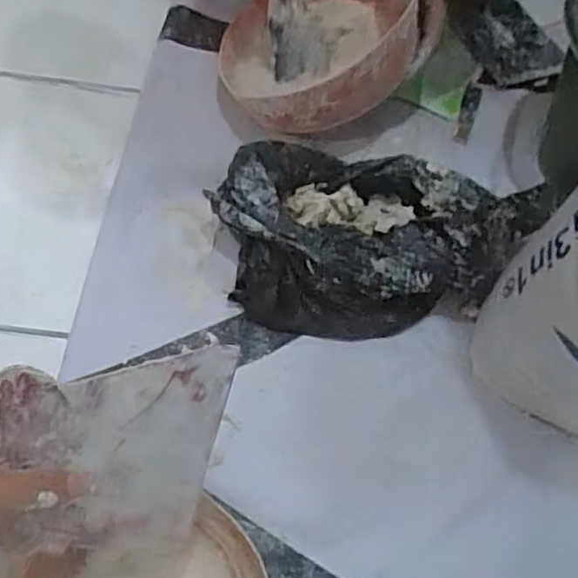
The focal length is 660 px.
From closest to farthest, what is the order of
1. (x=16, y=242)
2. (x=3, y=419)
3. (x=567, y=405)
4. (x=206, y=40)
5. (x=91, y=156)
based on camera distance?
1. (x=3, y=419)
2. (x=567, y=405)
3. (x=16, y=242)
4. (x=91, y=156)
5. (x=206, y=40)

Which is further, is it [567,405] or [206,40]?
[206,40]

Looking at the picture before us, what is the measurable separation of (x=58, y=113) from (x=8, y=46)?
4.41 inches

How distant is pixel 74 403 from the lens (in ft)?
1.074

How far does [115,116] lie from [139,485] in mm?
473

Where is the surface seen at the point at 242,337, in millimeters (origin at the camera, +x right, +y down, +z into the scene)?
(-43, 44, 590)

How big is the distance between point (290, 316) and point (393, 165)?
17.5 cm

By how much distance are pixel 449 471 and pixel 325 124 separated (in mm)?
354

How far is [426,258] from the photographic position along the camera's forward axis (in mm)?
573

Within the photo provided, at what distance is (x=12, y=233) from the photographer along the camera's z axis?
63.3cm

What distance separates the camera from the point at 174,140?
709 mm

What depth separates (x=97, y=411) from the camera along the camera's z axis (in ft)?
1.100

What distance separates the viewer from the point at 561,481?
0.526 m

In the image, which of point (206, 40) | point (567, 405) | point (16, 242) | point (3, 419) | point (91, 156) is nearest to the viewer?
point (3, 419)

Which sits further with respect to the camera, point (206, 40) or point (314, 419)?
point (206, 40)

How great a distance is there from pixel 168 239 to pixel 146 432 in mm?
313

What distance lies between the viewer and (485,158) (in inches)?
28.18

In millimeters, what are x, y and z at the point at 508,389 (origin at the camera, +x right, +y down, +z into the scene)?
(184, 85, 554)

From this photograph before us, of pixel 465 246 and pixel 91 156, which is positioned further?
pixel 91 156

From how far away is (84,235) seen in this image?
0.639 m

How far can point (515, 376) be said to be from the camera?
0.545 metres

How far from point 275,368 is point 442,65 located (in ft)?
1.408

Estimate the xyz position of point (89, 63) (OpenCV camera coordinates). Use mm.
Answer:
(-223, -249, 744)
